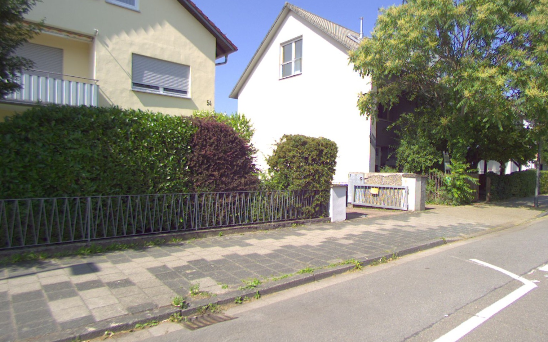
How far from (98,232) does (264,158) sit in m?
4.44

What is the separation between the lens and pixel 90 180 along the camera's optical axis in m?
6.46

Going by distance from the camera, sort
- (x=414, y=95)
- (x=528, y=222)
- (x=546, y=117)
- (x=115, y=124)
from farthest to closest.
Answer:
(x=414, y=95) > (x=546, y=117) > (x=528, y=222) > (x=115, y=124)

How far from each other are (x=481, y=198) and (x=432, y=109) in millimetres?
5953

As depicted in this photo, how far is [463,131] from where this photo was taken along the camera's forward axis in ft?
49.0

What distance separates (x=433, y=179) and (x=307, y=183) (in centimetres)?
876

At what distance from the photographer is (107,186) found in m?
6.54

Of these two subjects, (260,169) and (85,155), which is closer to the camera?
(85,155)

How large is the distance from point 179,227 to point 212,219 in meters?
0.71

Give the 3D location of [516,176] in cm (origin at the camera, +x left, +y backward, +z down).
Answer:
(-1271, -1806, 31)

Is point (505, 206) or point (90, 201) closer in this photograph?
point (90, 201)

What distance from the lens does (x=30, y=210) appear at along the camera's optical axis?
6057 mm

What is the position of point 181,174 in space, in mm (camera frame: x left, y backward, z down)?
(1859, -7319, 57)

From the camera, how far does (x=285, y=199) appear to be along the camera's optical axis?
908 centimetres

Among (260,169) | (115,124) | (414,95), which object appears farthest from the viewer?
(414,95)

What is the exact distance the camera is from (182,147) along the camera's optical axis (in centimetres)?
748

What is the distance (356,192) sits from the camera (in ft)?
46.1

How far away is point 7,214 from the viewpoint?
577 centimetres

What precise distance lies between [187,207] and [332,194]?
404 centimetres

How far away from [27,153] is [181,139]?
2.61 meters

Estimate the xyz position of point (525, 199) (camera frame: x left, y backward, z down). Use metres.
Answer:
(-12.76, -17.44, 1.38)

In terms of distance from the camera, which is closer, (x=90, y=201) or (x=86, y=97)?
(x=90, y=201)

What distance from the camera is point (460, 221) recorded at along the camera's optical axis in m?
10.6
